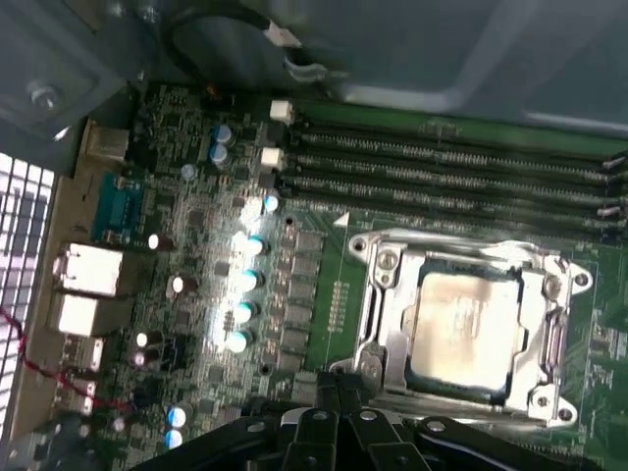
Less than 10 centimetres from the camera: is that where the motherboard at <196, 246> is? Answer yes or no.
no

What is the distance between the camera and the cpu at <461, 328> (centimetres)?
15.9

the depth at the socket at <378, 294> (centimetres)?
16.6

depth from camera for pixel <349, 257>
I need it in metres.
0.172

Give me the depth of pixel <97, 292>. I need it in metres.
0.151

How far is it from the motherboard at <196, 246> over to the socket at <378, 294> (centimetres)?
8.4

